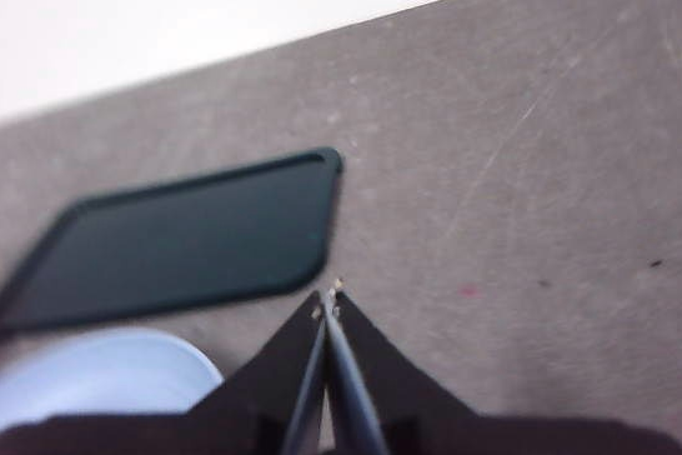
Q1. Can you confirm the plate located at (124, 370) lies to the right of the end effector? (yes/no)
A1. No

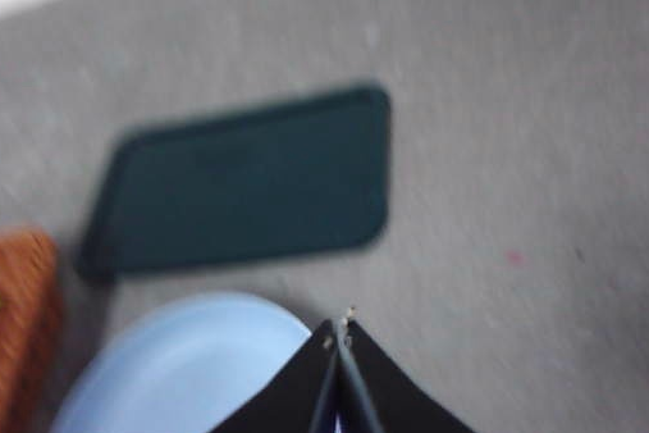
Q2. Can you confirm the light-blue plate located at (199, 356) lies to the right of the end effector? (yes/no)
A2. No

